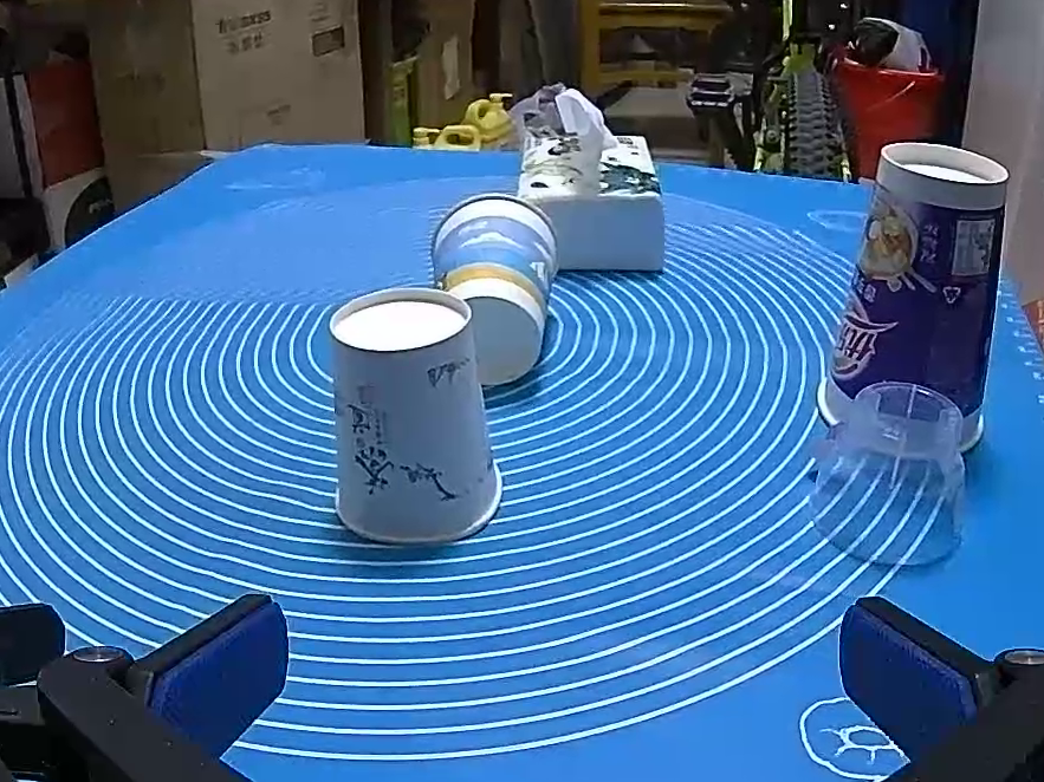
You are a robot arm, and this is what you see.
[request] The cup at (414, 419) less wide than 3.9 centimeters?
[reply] no
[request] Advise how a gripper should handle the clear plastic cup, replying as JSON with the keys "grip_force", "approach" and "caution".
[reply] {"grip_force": "light", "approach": "close the jaws gently on opposite sides", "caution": "thin see-through walls may deform and are hard to see"}
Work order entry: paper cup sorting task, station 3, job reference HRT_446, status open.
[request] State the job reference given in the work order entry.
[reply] HRT_446
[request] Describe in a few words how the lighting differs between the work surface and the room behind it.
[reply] Bright surface, dimmer background
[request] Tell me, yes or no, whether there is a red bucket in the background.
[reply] Yes, at the right
